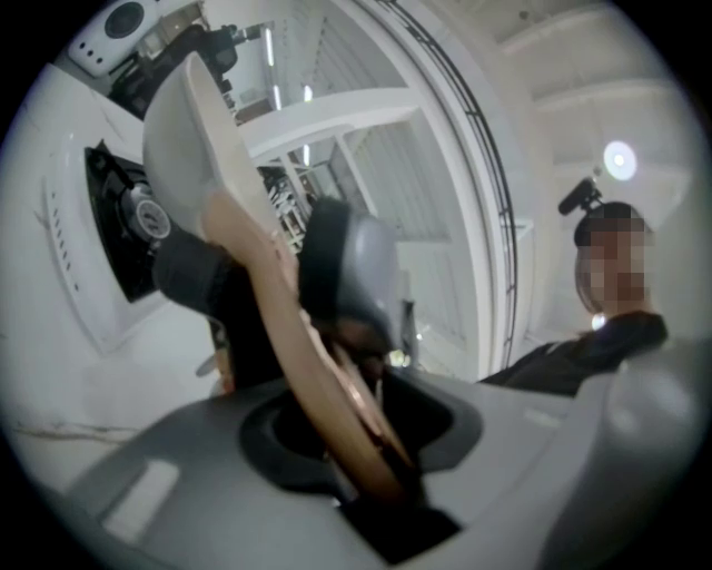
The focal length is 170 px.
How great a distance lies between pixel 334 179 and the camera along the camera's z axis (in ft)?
5.296

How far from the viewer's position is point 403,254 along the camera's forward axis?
10.714 feet

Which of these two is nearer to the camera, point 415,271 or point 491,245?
point 491,245

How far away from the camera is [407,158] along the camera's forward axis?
1.895 m

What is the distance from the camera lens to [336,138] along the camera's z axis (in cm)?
101.8

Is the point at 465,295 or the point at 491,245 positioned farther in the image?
the point at 465,295

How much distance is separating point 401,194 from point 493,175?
139.0cm

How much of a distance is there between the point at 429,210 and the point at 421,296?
6.322ft

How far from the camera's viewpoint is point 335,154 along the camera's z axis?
4.003ft

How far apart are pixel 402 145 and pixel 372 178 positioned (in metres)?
1.106

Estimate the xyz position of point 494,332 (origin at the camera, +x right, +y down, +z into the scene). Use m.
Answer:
(2.007, 0.702, 2.009)

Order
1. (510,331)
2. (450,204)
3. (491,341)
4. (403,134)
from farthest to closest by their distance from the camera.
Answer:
(510,331)
(491,341)
(403,134)
(450,204)

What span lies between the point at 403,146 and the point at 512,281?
278.7 centimetres

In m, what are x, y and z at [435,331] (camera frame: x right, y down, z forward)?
(1.740, 1.043, 3.469)

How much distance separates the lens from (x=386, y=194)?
9.043 ft

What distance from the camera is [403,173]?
212.5 centimetres

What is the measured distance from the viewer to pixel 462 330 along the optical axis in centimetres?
268.8

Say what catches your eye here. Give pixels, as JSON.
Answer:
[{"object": "pan bowl", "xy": [184, 145]}, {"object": "handle", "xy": [290, 333]}]
